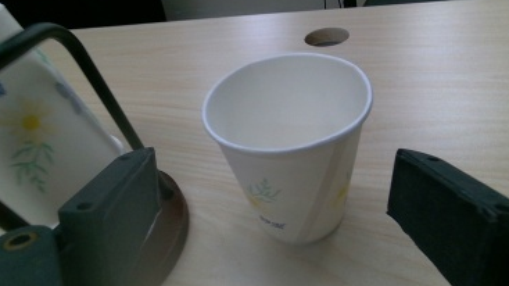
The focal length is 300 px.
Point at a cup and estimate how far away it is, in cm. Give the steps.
Position in the image: (286, 107)
Opposite edges: (257, 219), (300, 53)
Apparent span = √((300 − 257)² + (219 − 53)²) = 171 px
Actual span ≈ 9.0 cm
Depth = focal length × actual span ÷ apparent span = 300 × 9.0 ÷ 171 = 15.8 cm
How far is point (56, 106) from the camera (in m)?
0.121
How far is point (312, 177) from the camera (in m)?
0.121
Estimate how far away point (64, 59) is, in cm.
47.2
